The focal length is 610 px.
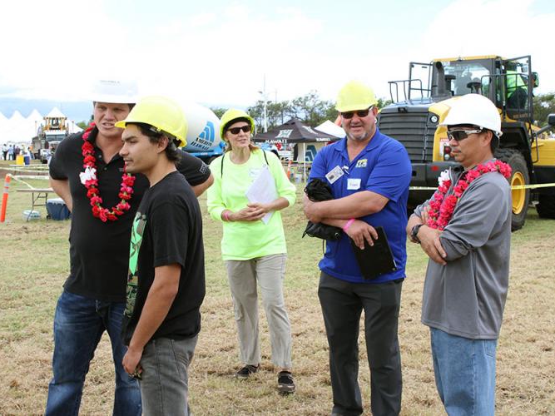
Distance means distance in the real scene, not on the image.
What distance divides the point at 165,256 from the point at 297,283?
520 cm

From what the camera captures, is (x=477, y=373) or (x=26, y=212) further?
(x=26, y=212)

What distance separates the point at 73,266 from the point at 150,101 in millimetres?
1032

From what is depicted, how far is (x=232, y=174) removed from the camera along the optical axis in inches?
182

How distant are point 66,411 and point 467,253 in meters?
2.09

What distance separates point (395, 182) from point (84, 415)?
2429mm

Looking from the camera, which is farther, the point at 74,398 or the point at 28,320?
the point at 28,320

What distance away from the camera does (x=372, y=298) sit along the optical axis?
11.4 ft

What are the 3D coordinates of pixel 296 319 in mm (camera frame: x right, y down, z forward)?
(185, 1073, 5923)

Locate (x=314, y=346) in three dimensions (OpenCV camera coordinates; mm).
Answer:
(307, 1162, 5144)

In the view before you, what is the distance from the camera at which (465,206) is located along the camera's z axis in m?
2.65

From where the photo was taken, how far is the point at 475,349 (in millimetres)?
2607

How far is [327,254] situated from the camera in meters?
3.64

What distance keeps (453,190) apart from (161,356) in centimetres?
151

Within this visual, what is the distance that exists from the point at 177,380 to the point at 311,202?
1.51m

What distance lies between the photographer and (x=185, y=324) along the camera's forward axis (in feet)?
8.15

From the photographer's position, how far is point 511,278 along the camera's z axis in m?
7.47

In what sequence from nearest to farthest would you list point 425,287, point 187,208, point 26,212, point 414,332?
point 187,208 → point 425,287 → point 414,332 → point 26,212

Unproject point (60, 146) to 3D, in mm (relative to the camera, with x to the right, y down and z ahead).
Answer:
(-1146, -327, 3258)

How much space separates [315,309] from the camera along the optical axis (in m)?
6.21

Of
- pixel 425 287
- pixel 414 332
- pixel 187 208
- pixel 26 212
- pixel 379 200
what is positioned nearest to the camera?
pixel 187 208

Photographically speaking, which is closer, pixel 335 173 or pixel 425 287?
pixel 425 287

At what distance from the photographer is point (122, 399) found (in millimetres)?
3178
